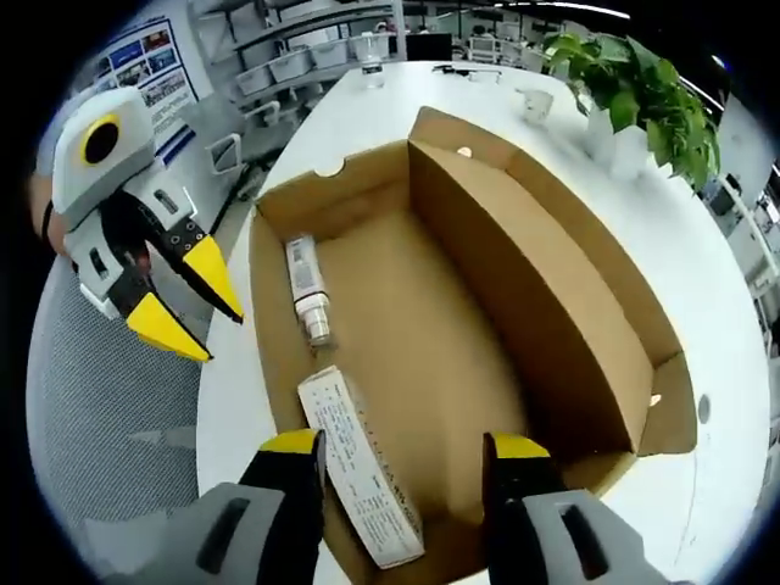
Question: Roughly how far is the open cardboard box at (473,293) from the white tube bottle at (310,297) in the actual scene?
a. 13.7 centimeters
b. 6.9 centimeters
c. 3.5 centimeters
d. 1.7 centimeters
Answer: a

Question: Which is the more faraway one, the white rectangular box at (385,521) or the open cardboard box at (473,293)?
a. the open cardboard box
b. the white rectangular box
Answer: a

